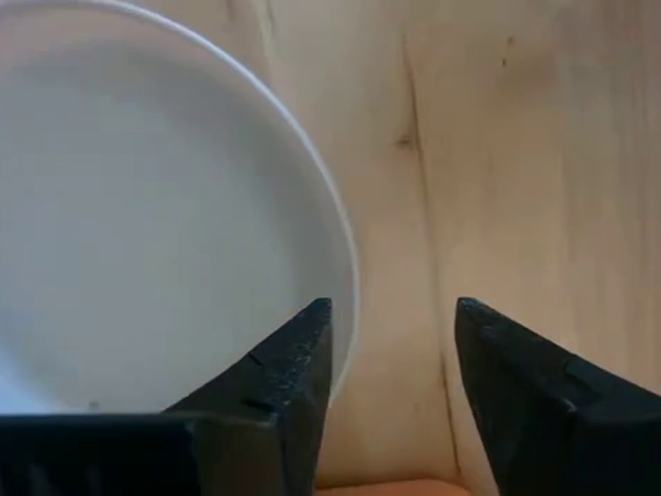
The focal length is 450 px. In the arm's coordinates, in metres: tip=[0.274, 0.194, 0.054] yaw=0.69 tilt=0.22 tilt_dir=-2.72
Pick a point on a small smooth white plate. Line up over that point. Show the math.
Small smooth white plate: at (105, 207)
Going straight down, the gripper lands at: (426, 256)
Offset right in the picture: about -0.123 m
Offset up in the picture: about 0.016 m
Picture right, in the arm's axes = (cos(yaw), sin(yaw)) = (cos(0.69), sin(0.69)) = (0.771, 0.637)
Picture up, in the arm's axes = (-sin(yaw), cos(yaw)) = (-0.637, 0.771)
Move = offset right * picture right + offset up * picture up = -0.123 * (0.771, 0.637) + 0.016 * (-0.637, 0.771) = (-0.105, -0.066) m
Target = tip + move = (0.274, 0.194) + (-0.105, -0.066) = (0.169, 0.128) m
Distance to move = sqrt((-0.105)^2 + (-0.066)^2) = 0.124 m
Lined up before moving (within 0.02 m)? 0.124 >= 0.02, so no
